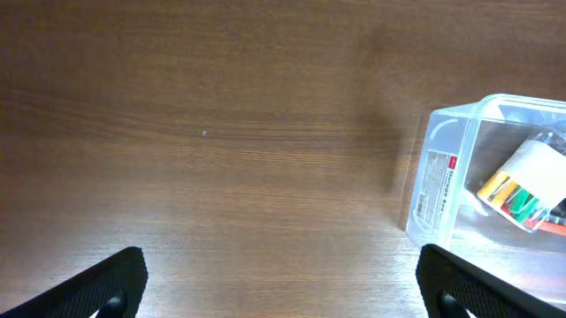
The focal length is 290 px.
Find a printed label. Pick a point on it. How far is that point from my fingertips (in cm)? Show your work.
Where the fingertips would meet: at (281, 261), depth ≈ 9.5 cm
Printed label: at (433, 201), depth ≈ 29.5 cm
Forward = object depth - fingertip depth = 29.5 - 9.5 = 20.0 cm
Right of the fingertips ≈ 15.5 cm
Down from the fingertips ≈ 1.0 cm
Distance = √(forward² + right² + down²) = √(20.0² + 15.5² + 1.0²) = 25.3 cm
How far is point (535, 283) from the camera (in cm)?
38.1
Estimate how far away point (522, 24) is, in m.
0.336
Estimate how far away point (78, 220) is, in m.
0.355
